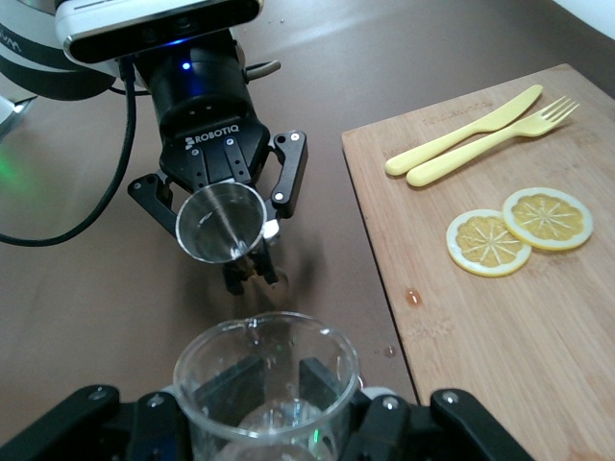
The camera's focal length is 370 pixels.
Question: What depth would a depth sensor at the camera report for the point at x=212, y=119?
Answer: 24.6 cm

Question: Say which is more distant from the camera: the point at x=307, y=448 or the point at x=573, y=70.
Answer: the point at x=573, y=70

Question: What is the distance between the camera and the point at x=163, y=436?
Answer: 9.0 cm

